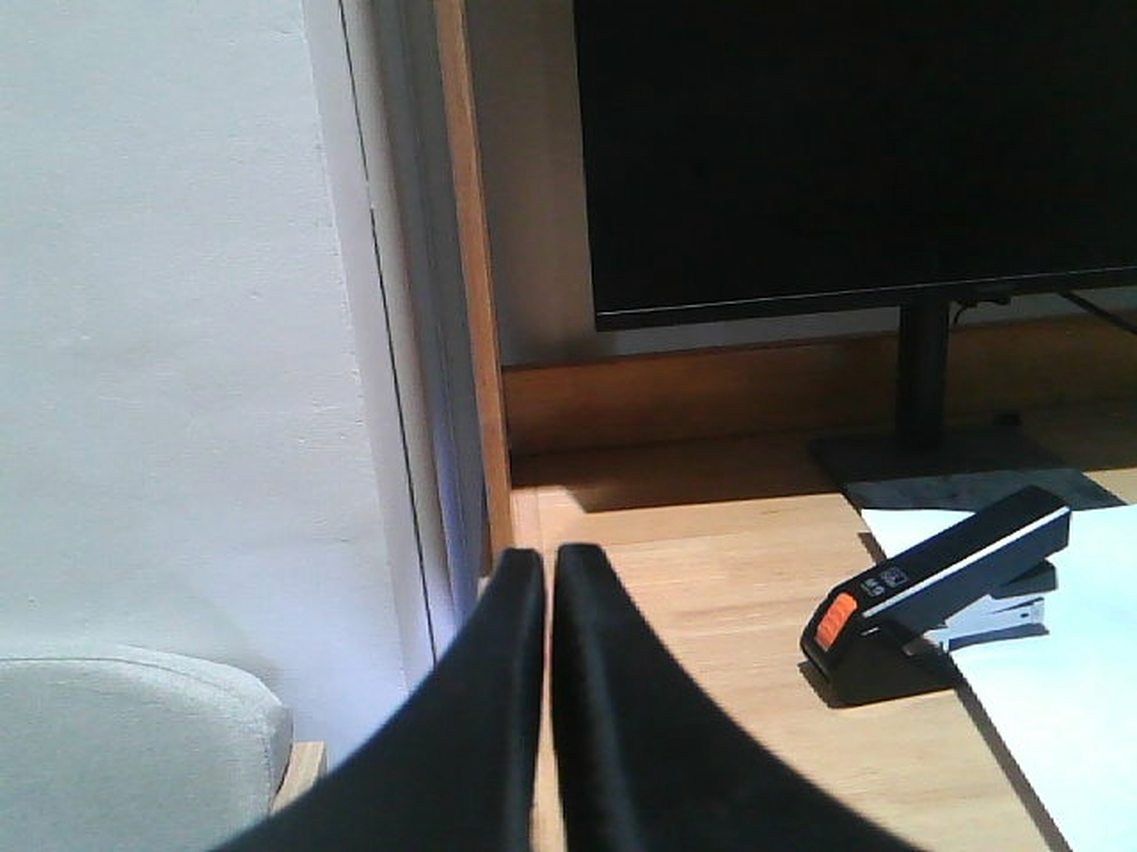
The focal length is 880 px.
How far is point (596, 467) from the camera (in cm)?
75.5
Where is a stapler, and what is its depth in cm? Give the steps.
Position in the image: (882, 638)
Endpoints: (822, 674), (1064, 544)
Apparent span = √((1064 − 822)² + (674 − 544)²) = 275 px
Actual span ≈ 14.0 cm
Depth = focal length × actual span ÷ apparent span = 880 × 14.0 ÷ 275 = 44.8 cm
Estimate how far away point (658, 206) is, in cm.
56.2
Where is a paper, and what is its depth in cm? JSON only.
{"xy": [1056, 693], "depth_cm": 43.1}
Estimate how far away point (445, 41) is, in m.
0.476
